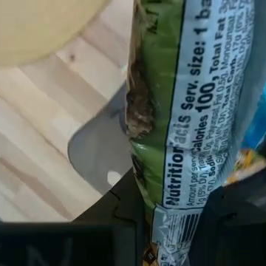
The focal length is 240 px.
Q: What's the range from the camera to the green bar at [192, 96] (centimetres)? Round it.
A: 5 centimetres
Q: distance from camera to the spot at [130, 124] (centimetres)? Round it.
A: 6 centimetres
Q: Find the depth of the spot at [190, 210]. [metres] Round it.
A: 0.07 metres
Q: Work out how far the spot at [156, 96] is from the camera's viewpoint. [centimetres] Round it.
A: 5 centimetres
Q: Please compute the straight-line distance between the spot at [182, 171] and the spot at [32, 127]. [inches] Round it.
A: 10 inches
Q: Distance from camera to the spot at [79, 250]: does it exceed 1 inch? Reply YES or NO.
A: YES
